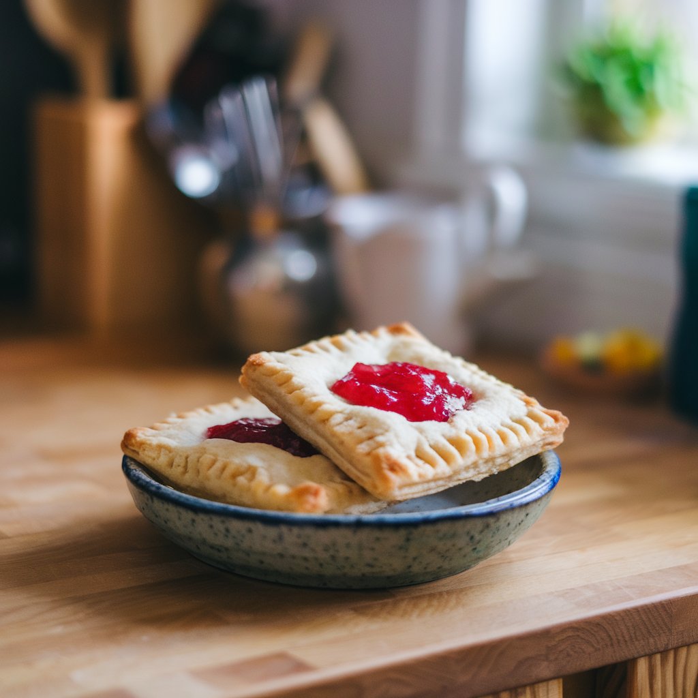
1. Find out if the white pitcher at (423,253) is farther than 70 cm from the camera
yes
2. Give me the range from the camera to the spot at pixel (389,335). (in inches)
roughly 29 in
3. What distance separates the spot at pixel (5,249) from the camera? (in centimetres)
roughly 126 cm
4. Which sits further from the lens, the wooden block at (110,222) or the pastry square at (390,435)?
the wooden block
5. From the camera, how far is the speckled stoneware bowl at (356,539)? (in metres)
roughly 0.63 m
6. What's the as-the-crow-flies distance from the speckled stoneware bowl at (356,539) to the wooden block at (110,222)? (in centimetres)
roughly 58 cm
